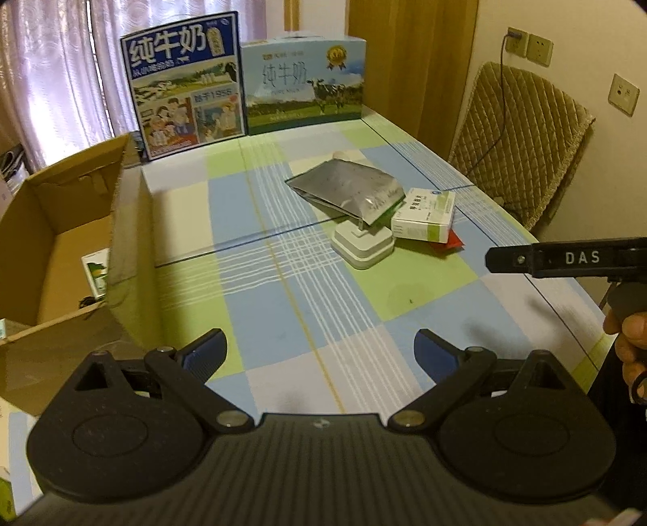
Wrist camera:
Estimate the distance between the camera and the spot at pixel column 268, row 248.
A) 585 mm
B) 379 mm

B

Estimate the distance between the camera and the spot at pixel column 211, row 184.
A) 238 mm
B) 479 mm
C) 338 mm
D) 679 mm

B

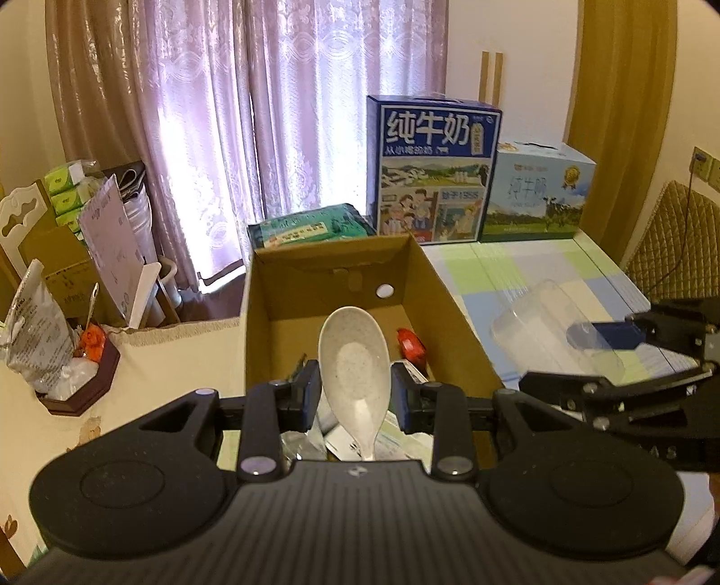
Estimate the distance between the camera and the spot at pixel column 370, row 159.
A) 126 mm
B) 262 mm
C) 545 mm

C

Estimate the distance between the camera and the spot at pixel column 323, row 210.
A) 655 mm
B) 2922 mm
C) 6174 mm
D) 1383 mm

A

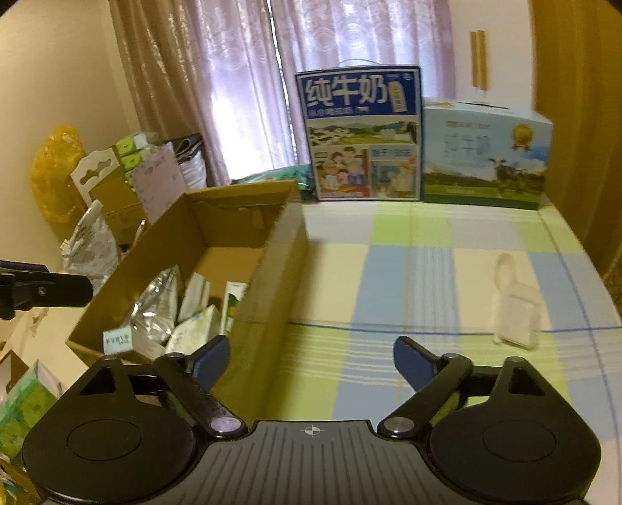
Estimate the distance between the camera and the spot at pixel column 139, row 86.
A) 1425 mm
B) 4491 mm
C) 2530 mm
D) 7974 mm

A

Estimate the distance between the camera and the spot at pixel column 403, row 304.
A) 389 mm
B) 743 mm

A

